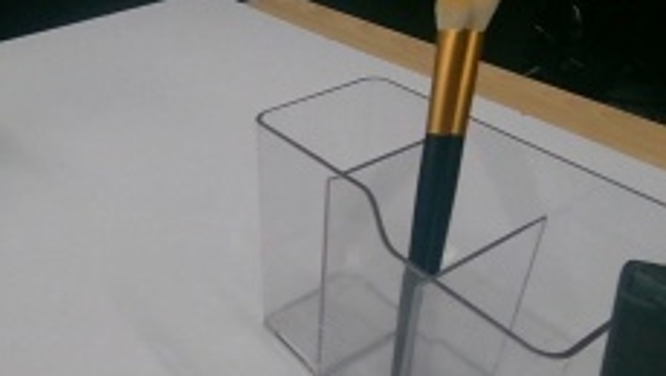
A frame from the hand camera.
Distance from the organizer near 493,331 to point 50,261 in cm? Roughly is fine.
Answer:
About 23 cm apart.
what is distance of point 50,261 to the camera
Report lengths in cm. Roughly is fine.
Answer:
About 31 cm.
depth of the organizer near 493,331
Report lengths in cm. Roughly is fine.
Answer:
The organizer near 493,331 sits about 16 cm away.
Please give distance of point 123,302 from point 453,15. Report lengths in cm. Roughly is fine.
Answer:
~19 cm
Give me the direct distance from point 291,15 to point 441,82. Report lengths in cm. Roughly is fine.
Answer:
My estimate is 51 cm.
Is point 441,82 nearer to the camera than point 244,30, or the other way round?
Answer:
It's point 441,82.
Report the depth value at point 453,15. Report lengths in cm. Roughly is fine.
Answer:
I'd say 22 cm.
